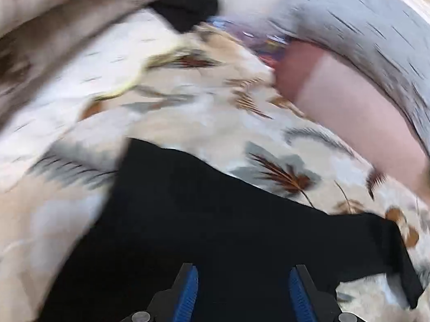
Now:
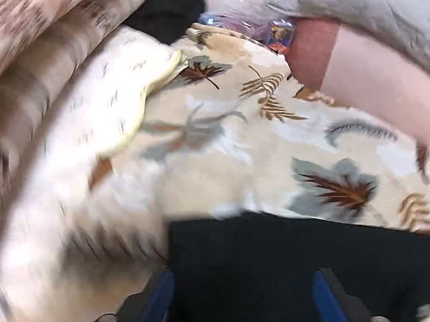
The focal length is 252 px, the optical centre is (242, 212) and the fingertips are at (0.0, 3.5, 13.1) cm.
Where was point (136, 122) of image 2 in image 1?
[132, 82]
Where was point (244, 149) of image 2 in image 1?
[209, 119]
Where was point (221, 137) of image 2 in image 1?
[193, 103]
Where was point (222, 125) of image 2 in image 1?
[198, 99]
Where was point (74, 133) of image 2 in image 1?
[82, 74]
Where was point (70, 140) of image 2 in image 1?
[77, 78]
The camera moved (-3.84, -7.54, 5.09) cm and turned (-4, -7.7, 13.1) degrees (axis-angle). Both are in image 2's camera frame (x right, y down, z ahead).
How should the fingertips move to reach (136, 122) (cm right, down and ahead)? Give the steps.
Same point in image 1: (132, 82)
Lens distortion: too large to triangulate
Estimated depth ≈ 30.0 cm
Right of the camera ≈ -14.1 cm
Down from the camera ≈ -12.0 cm
From the fingertips = (right, down, depth) - fingertips = (-14.1, -12.0, 30.0) - (0.0, 3.5, 13.1) = (-14.1, -15.5, 16.9) cm
Would the fingertips close on that exact spot? no
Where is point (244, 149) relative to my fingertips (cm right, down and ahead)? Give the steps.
Same point in image 1: (209, 119)
Lens distortion: too large to triangulate
Estimated depth ≈ 28.6 cm
Right of the camera ≈ 0.2 cm
Down from the camera ≈ -7.3 cm
From the fingertips = (right, down, depth) - fingertips = (0.2, -7.3, 28.6) - (0.0, 3.5, 13.1) = (0.2, -10.8, 15.5) cm
Would the fingertips close on that exact spot? no
